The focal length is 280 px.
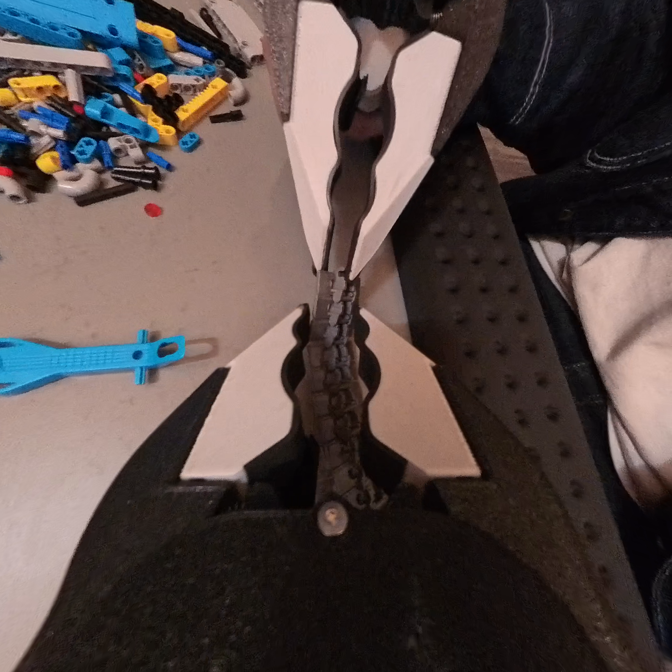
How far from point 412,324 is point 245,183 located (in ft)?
0.49

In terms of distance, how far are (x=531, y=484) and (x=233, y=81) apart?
292mm

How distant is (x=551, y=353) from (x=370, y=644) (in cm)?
20.7

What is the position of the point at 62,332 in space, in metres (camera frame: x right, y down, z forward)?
(-0.138, -0.002, 0.142)

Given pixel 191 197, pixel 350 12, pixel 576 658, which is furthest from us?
pixel 191 197

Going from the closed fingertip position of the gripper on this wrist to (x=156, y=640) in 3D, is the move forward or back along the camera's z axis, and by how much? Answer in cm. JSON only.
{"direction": "back", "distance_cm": 11.4}

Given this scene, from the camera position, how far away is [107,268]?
0.512 feet

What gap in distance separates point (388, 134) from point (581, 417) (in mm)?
327

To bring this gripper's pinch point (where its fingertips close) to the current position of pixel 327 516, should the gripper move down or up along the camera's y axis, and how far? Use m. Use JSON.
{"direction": "down", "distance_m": 0.048}

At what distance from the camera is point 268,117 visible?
215mm

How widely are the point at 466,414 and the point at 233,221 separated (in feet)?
0.58

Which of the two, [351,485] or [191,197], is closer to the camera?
[351,485]

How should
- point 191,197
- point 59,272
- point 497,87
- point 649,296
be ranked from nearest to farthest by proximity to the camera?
point 59,272, point 191,197, point 497,87, point 649,296

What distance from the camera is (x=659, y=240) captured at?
23.9 centimetres

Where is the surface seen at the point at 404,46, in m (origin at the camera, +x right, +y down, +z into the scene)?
(0.027, -0.114, 0.111)

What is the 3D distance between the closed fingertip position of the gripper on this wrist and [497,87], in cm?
22.2

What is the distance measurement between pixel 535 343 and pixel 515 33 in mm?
215

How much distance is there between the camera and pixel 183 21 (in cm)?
20.9

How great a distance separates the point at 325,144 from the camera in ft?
0.39

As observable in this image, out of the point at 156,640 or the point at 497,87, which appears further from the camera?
the point at 497,87

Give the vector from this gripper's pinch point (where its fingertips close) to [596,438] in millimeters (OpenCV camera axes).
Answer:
(256, 115, 125)

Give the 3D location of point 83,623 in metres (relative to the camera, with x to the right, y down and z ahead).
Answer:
(-0.038, 0.043, 0.042)

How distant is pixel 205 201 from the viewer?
183mm

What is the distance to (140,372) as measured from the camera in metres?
0.14

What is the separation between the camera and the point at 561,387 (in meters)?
0.18

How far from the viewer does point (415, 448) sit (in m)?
0.07

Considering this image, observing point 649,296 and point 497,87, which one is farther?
point 649,296
